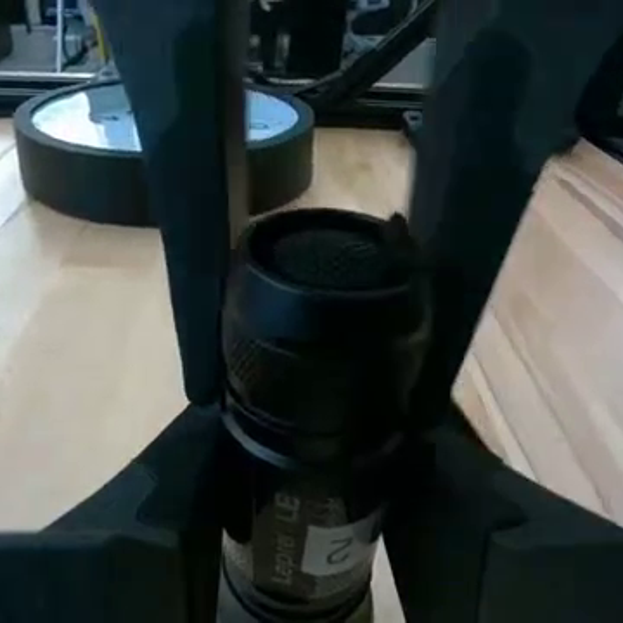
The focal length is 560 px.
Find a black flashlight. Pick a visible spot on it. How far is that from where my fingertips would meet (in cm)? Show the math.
Where the fingertips would meet: at (299, 417), depth ≈ 11.0 cm
Black flashlight: at (321, 346), depth ≈ 6.8 cm
Forward = object depth − fingertip depth = 6.8 − 11.0 = -4.2 cm
Right of the fingertips ≈ -0.1 cm
Down from the fingertips ≈ -1.6 cm
Distance = √(forward² + right² + down²) = √((-4.2)² + (-0.1)² + (-1.6)²) = 4.5 cm
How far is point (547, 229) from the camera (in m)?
0.33
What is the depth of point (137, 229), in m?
0.31
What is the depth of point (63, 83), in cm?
49.1
